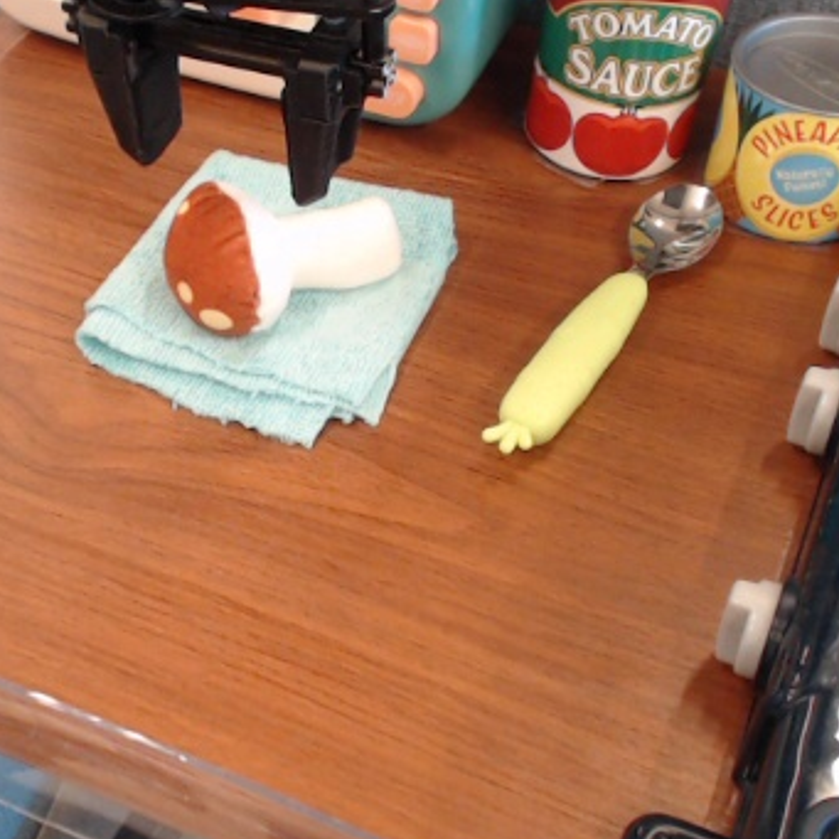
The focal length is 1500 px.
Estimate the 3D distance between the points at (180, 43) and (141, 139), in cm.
3.6
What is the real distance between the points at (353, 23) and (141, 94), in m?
0.073
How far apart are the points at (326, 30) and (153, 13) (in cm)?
5.5
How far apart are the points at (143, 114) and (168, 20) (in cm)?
3.3
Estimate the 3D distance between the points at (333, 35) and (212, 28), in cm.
3.9
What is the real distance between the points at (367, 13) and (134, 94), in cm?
8.3
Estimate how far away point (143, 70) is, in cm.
44.4
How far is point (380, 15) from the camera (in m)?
0.398
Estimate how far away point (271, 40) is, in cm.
42.0
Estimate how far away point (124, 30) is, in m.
0.426
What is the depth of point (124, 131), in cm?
45.4
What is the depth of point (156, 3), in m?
0.434
